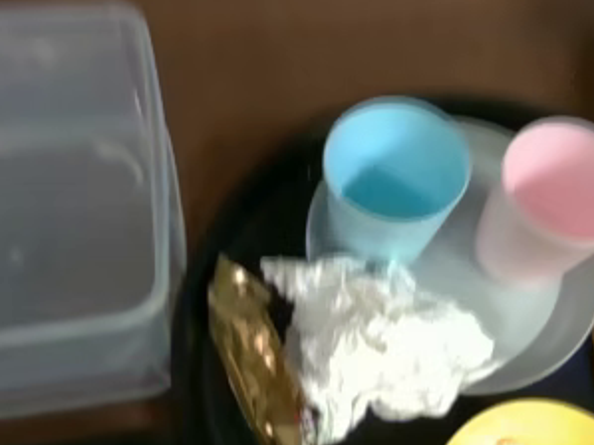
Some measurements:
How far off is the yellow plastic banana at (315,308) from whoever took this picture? I don't see the yellow plastic banana anywhere in the frame.
Where in the image can you see the napkin? (372,342)
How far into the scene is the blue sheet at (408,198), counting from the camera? I can't spot any blue sheet.
